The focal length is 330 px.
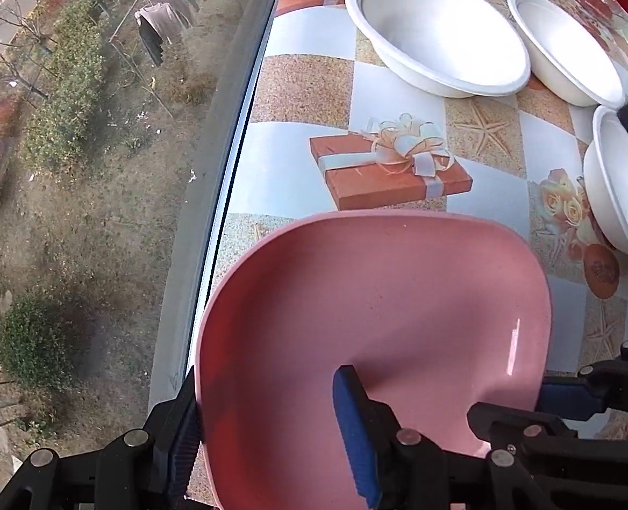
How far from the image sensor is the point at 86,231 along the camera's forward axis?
37.72 inches

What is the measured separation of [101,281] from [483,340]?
3.642ft

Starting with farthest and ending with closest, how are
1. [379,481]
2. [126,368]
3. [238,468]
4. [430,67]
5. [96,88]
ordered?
[96,88]
[126,368]
[430,67]
[238,468]
[379,481]

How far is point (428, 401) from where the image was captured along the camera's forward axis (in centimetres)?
13.0

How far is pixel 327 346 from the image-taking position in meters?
0.122

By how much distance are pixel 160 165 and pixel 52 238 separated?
52.5cm

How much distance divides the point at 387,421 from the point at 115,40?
5.811 ft

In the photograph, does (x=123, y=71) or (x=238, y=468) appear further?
(x=123, y=71)

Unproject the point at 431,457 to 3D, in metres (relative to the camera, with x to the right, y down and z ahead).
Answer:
(0.030, 0.047, 0.065)

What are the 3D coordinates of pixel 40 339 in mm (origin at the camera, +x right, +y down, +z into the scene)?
(-1023, 294, 901)

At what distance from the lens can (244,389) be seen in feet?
0.370

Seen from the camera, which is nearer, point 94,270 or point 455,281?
point 455,281

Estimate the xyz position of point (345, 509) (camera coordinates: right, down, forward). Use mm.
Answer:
(18, 109, 112)

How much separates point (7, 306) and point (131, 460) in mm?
1509

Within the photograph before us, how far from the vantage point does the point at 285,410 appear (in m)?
0.117

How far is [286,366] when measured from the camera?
118mm

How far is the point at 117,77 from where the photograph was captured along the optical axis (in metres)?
1.074

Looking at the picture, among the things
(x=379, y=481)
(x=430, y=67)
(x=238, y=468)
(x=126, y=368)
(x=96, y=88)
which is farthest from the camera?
(x=96, y=88)

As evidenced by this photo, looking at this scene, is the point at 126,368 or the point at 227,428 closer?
the point at 227,428

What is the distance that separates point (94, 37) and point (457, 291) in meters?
1.901

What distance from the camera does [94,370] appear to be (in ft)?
2.891

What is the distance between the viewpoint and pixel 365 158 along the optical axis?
7.59 inches

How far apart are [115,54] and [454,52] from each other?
5.034 feet
